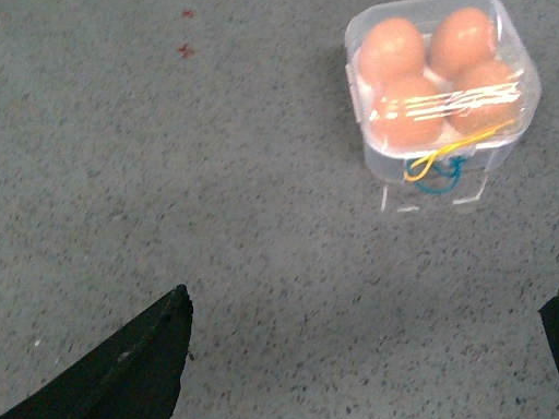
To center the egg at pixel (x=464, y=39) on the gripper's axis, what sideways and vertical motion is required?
It's 7.3 cm to the right and 2.9 cm up.
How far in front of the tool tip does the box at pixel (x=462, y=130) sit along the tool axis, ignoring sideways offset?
15.6 cm.
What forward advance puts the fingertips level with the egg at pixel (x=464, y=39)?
About 19.5 cm along the axis.
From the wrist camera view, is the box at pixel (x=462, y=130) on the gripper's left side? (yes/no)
No.
